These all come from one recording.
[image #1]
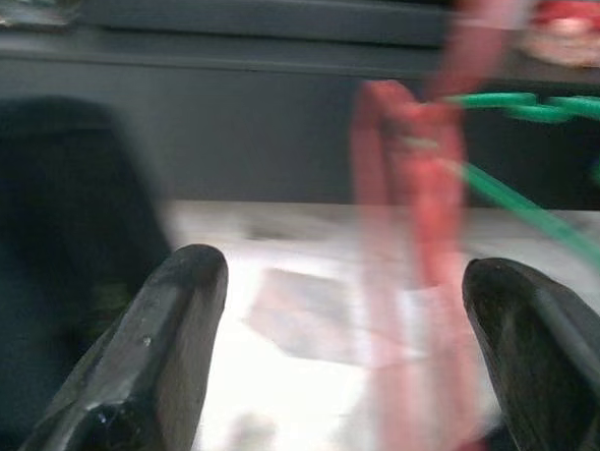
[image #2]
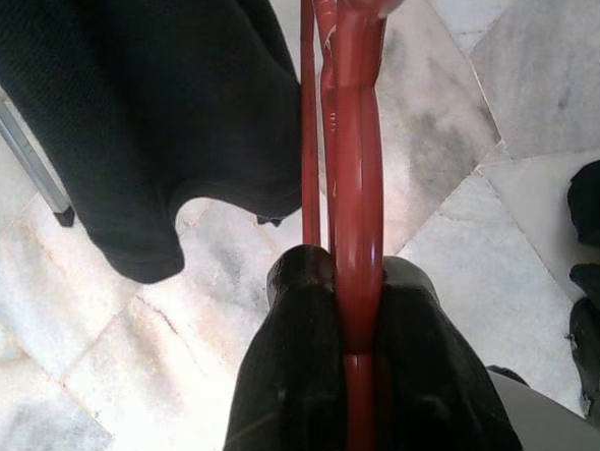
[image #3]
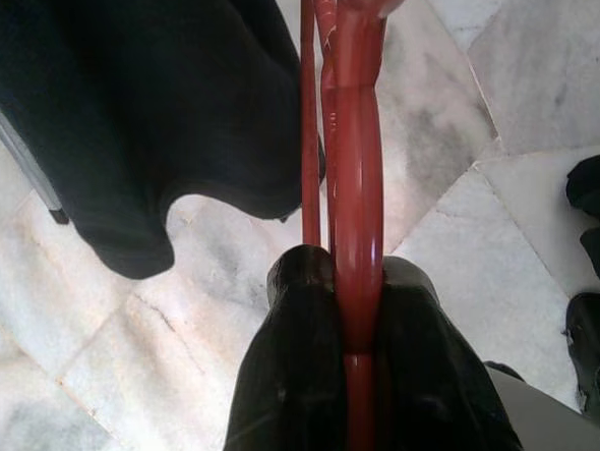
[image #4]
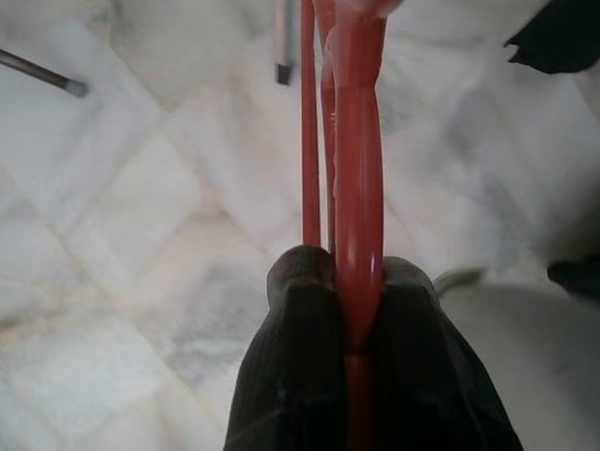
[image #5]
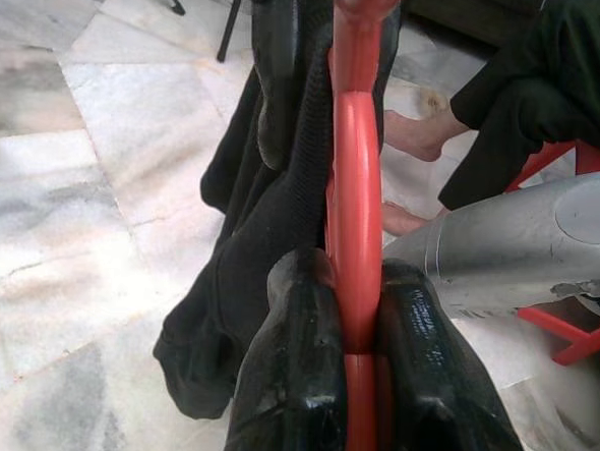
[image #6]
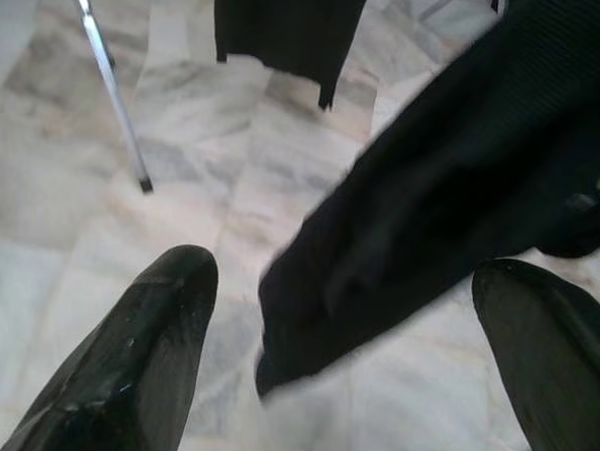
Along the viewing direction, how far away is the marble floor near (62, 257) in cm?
81.3 cm.
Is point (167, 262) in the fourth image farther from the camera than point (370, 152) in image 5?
Yes.
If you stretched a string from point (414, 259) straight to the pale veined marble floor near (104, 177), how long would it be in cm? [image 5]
80.1 cm.
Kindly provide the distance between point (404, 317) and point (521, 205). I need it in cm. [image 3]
66.2 cm.
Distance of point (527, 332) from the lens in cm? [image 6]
7.8 cm.
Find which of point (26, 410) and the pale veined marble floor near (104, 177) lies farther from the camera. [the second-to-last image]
The pale veined marble floor near (104, 177).
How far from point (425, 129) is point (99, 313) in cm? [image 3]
62.2 cm.
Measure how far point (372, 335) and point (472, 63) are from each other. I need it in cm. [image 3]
72.3 cm.
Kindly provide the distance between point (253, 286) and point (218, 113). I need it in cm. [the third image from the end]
28.8 cm.
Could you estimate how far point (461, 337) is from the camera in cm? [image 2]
6.6 cm.
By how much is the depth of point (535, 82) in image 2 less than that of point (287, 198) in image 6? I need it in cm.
28.5 cm.
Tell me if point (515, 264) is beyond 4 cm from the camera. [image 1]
Yes.
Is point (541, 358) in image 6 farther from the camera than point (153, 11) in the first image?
No.
